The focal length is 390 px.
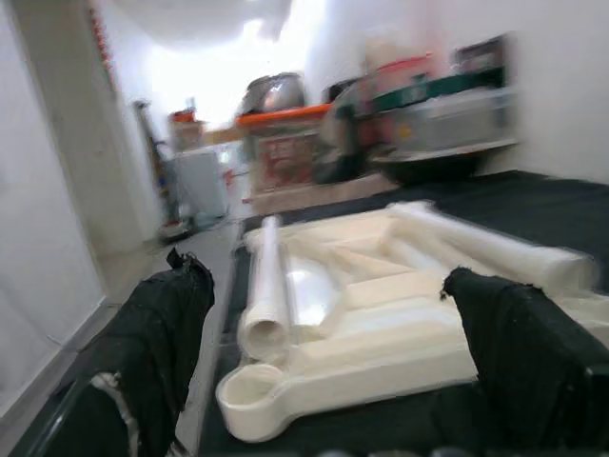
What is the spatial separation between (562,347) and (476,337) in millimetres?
26

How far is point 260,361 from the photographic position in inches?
15.18

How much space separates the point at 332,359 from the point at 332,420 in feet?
0.20

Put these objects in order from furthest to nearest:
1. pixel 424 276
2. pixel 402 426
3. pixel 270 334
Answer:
1. pixel 424 276
2. pixel 270 334
3. pixel 402 426

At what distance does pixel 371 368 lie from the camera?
1.106 ft

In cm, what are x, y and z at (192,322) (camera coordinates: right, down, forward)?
(-2.6, 2.1, 8.7)

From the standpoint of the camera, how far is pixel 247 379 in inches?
14.00

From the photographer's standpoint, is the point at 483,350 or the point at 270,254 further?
the point at 270,254

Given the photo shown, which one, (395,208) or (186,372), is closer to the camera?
(186,372)

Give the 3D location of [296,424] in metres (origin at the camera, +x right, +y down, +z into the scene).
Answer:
(-0.010, 0.168, 0.331)

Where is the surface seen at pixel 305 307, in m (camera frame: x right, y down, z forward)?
(-0.003, 0.104, 0.511)

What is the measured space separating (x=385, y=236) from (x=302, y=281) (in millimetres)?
198

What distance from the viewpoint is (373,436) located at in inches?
12.12

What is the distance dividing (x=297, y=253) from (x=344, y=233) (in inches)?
4.72

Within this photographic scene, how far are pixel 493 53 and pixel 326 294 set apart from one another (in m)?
0.92

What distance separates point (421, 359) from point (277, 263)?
27.2 cm

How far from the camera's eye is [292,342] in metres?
0.38

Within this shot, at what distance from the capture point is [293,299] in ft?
1.75

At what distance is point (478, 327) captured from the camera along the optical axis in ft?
0.30

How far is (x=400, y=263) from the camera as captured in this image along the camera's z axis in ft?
2.02

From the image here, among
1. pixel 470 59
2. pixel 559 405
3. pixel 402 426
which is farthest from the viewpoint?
pixel 470 59

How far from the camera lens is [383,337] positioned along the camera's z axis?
397 millimetres

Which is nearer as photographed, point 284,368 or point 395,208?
point 284,368
